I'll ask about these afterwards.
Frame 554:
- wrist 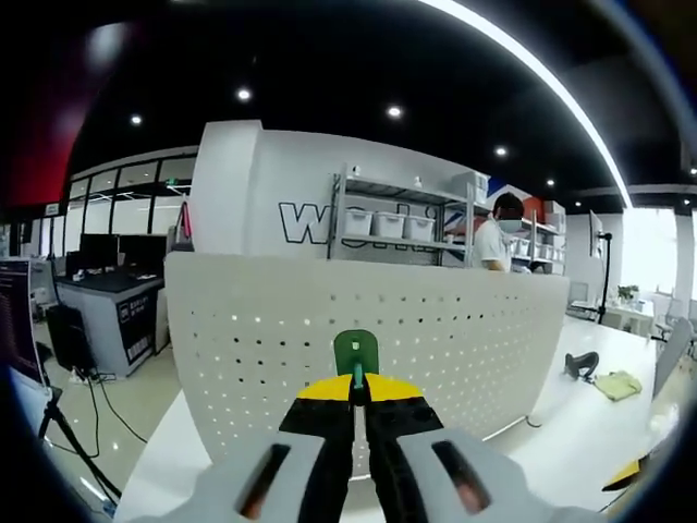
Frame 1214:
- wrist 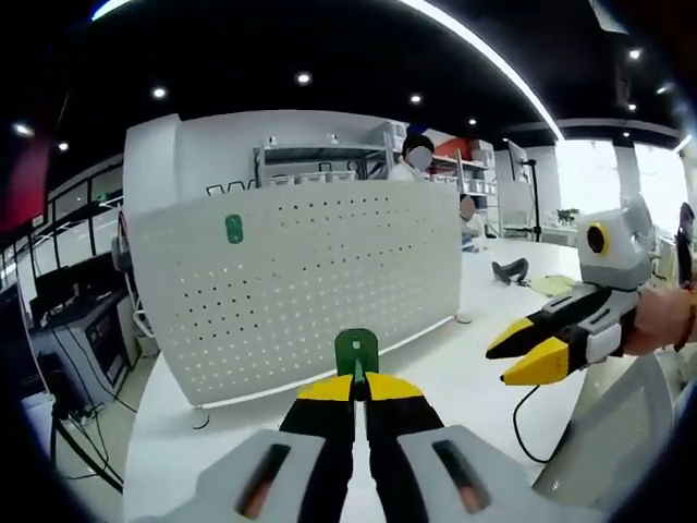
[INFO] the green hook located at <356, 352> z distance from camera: 0.4ft
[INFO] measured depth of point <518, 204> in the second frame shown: 12.6ft
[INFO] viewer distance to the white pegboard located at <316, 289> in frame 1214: 1.3ft
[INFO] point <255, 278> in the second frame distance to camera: 1.1ft
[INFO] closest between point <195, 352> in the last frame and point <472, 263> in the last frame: point <195, 352> in the last frame
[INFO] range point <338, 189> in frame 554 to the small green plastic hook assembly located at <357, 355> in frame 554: 8.1ft
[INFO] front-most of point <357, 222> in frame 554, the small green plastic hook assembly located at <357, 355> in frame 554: the small green plastic hook assembly located at <357, 355> in frame 554
